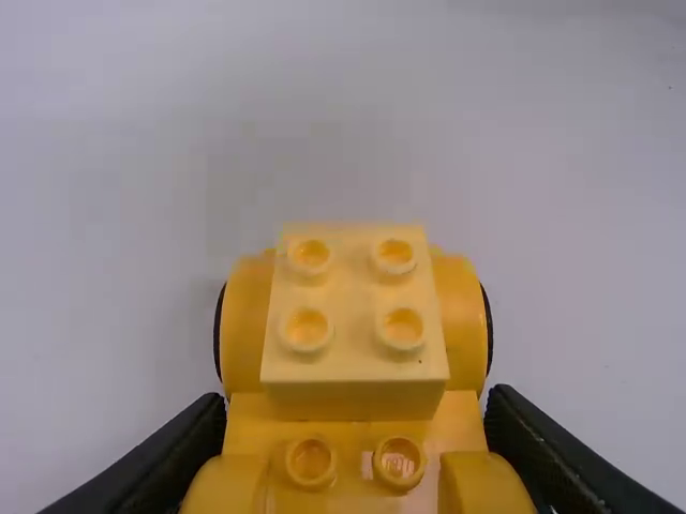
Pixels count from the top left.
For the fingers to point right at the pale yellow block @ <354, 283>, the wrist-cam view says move up.
